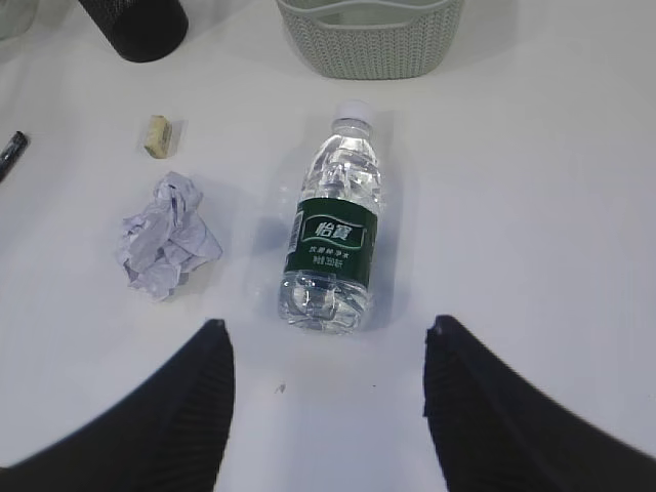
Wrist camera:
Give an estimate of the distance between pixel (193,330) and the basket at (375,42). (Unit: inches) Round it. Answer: 10
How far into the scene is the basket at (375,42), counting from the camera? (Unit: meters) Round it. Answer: 0.39
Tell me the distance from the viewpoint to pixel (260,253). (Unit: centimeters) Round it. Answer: 40
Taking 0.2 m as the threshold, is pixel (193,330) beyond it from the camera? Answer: Yes
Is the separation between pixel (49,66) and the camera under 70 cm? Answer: Yes
